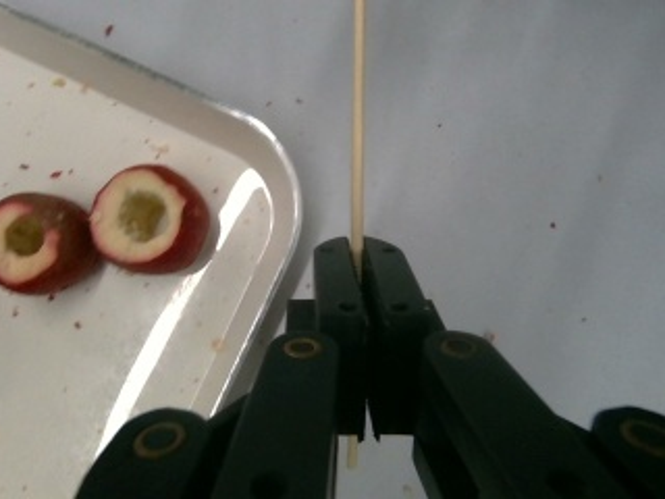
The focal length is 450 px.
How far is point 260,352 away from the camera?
0.137 m

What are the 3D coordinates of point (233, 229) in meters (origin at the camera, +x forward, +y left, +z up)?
(0.136, 0.030, 0.006)

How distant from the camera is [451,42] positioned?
0.148 m

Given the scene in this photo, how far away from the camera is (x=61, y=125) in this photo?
0.444 feet

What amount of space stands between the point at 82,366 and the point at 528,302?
13.7 cm

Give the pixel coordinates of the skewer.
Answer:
(360, 115)

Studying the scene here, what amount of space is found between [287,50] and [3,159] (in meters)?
0.095

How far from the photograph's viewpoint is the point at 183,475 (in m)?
0.049

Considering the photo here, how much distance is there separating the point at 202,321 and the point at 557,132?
12.6 centimetres

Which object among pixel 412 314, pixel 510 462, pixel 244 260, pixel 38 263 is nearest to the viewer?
pixel 510 462

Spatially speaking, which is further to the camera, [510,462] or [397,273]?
[397,273]

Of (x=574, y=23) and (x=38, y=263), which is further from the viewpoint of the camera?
(x=574, y=23)

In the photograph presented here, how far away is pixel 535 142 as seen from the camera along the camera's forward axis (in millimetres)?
147

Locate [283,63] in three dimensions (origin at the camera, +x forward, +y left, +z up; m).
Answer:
(0.144, 0.016, 0.060)

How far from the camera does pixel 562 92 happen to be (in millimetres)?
148

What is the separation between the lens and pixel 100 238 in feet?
0.375

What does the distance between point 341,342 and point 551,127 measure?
112mm

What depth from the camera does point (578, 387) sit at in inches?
5.55
